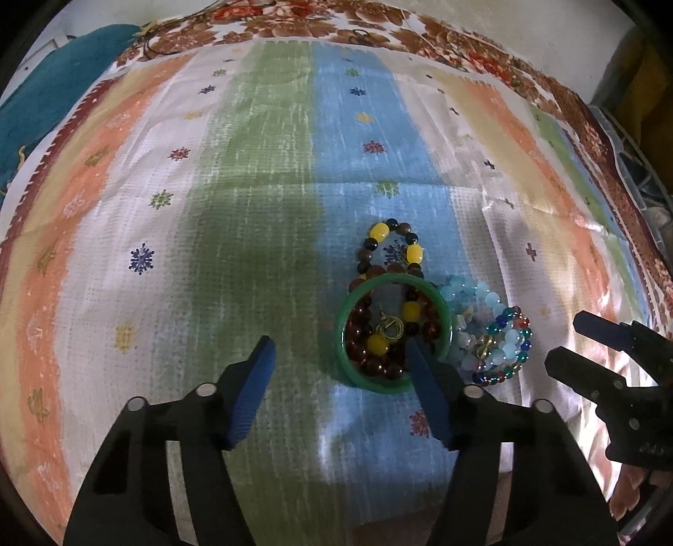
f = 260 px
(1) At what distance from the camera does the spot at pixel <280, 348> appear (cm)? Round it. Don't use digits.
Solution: Fourteen centimetres.
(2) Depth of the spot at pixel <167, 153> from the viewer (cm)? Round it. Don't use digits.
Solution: Eighteen centimetres.
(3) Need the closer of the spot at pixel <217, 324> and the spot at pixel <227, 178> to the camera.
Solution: The spot at pixel <217, 324>.
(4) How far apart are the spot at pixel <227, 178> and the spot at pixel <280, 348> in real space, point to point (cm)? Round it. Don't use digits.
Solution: Fourteen centimetres.
